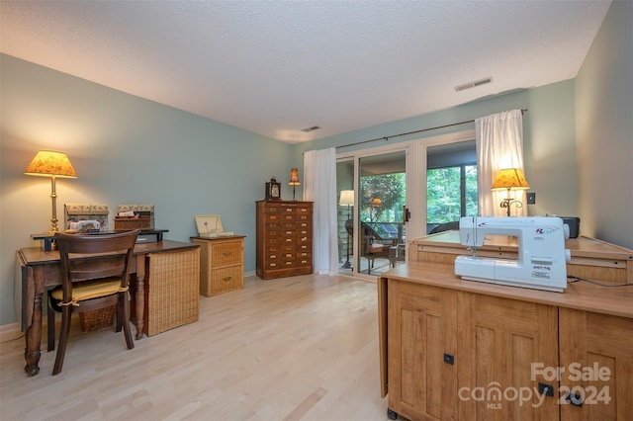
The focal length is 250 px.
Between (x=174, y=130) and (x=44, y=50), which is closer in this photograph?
(x=44, y=50)

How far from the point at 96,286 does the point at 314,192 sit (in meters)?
3.32

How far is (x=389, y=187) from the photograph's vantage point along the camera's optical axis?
4008 millimetres

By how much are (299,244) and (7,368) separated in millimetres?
3237

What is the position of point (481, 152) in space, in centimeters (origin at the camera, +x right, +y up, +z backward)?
(196, 69, -301)

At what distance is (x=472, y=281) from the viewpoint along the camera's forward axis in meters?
1.20

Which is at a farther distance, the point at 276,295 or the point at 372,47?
the point at 276,295

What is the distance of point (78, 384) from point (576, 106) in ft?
15.3

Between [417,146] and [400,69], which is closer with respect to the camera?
[400,69]

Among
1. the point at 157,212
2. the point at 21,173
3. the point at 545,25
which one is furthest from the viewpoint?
the point at 157,212

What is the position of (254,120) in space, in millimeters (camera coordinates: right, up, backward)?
(-918, 1344, -3754)

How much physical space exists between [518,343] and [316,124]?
3558 mm

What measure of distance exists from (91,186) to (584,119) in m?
4.88

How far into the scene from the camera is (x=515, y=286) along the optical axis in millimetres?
1120

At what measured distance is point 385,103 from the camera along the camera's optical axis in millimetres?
3182

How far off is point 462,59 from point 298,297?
304 centimetres

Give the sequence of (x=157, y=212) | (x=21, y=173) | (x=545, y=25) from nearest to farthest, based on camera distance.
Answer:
(x=545, y=25) < (x=21, y=173) < (x=157, y=212)

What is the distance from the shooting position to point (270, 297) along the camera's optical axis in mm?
3158

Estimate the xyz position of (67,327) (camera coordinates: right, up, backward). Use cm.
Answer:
(-166, -78, -168)

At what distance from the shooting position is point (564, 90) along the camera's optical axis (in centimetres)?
261

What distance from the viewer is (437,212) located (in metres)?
3.49

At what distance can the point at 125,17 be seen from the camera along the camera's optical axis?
5.86 ft

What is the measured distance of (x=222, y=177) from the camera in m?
3.91
